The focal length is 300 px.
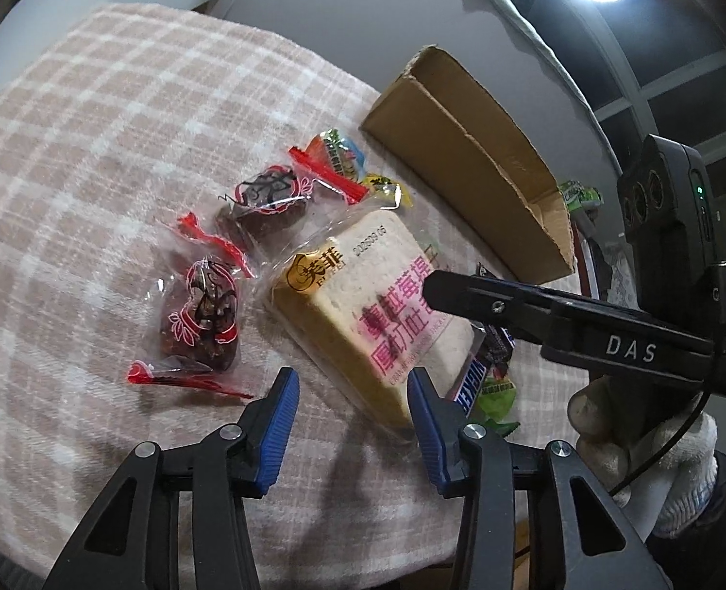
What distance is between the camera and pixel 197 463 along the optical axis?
61 millimetres

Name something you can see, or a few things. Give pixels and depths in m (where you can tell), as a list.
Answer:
- checked table (93, 145)
- wrapped bread (361, 315): 0.131 m
- cardboard box (472, 169): 0.209 m

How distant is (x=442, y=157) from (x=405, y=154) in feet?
0.10

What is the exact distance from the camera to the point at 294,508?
12.0 centimetres

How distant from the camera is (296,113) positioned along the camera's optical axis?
0.613 feet

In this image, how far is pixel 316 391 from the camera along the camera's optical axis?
0.15 meters

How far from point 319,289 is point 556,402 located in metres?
0.34

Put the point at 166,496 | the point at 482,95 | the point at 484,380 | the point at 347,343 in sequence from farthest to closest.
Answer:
the point at 482,95 > the point at 484,380 > the point at 347,343 > the point at 166,496

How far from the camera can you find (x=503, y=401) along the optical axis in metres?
0.20

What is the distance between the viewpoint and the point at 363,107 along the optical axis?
23.1 centimetres

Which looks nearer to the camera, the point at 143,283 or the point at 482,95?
the point at 143,283

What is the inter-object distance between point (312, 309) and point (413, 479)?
13.1 centimetres

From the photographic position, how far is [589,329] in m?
0.07

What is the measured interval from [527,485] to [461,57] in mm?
758

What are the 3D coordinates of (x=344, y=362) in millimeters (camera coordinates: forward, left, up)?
(135, 8, -31)

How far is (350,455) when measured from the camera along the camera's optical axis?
146 mm

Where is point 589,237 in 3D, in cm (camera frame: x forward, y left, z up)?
(87.6, -86.0, 21.7)

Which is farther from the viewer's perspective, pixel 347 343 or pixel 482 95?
pixel 482 95
